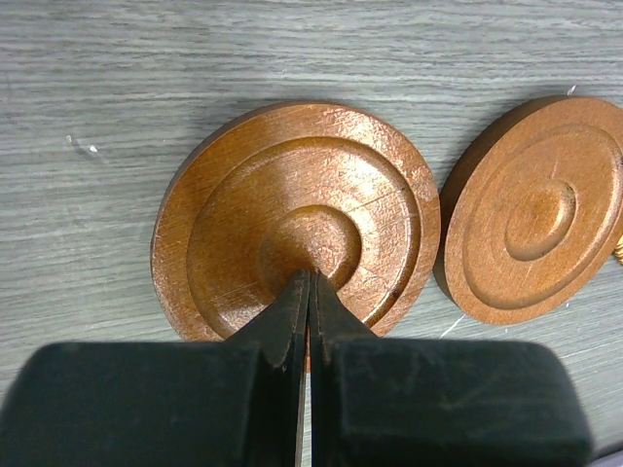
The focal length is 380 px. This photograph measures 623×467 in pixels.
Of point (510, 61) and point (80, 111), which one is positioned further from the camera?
point (510, 61)

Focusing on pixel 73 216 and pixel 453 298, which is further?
pixel 453 298

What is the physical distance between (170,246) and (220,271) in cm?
2.0

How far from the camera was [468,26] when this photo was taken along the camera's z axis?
0.134 m

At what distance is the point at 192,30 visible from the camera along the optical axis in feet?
0.359

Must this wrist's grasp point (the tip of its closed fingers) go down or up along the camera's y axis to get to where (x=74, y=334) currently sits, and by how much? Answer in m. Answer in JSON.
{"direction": "down", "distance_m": 0.019}

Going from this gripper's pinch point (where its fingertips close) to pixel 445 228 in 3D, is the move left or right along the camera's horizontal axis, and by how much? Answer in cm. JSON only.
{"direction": "right", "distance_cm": 5.7}

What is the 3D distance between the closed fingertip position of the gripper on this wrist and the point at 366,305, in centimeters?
2.8

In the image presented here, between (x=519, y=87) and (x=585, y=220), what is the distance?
0.080 m

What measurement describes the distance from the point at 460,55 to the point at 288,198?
8.2 centimetres

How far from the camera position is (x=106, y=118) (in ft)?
0.367

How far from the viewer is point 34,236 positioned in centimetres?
11.8

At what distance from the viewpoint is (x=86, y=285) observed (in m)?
0.130

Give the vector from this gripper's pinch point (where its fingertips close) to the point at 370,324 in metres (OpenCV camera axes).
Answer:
(0.027, 0.020, 0.009)

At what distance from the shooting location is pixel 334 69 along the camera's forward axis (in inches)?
4.97

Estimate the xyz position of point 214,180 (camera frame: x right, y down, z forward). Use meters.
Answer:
(-0.030, -0.017, 0.119)

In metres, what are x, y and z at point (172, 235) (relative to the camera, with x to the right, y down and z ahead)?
(-0.044, 0.000, 0.121)

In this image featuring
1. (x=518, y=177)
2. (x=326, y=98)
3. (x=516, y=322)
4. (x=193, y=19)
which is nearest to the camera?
(x=193, y=19)

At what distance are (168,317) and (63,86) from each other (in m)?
0.078

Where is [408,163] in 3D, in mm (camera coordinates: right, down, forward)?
(34, -25, 134)

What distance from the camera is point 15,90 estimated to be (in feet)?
0.336

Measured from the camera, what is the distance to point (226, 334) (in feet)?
0.466

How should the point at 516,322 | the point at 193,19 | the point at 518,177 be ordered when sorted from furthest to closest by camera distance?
the point at 516,322 → the point at 518,177 → the point at 193,19

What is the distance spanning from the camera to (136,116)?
0.374ft

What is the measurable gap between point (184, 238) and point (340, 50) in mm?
80

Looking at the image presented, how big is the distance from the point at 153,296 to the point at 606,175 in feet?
0.677

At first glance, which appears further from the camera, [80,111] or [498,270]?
[498,270]
